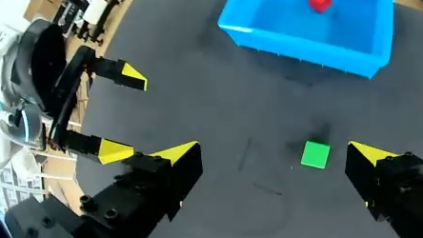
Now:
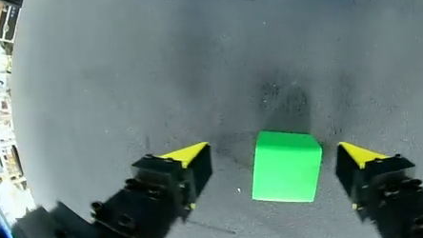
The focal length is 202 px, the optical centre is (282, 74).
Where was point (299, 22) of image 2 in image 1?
[330, 98]
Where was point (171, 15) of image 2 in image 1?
[273, 85]
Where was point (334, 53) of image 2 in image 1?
[342, 112]
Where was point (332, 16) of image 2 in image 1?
[344, 96]
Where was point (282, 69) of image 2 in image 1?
[320, 116]
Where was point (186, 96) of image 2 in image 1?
[277, 122]
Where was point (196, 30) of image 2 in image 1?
[286, 95]
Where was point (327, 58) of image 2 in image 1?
[339, 114]
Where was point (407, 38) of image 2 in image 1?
[379, 107]
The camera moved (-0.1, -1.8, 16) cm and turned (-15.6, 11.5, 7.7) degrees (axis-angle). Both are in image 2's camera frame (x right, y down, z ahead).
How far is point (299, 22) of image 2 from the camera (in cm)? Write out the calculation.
In image 1: (330, 98)
Lens distortion: small
Corrected for the turn = (330, 98) rotated by (15.6, -11.5, -7.7) degrees = (288, 39)
Parallax in y = 39 − 22 = 17 px
Pixels from centre = 39 − 74 = -35 px
Depth = (focal length × move down − pixels from centre × move ahead) ÷ parallax = (202 × (-1.8) − (-35) × 16) ÷ 17 = (-363.6 − (-560)) ÷ 17 = 196.4 ÷ 17 = 11.6 cm
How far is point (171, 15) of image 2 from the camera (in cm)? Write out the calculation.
In image 1: (273, 85)
Lens distortion: too large to triangulate
Depth by eye ≈ 10.9 cm
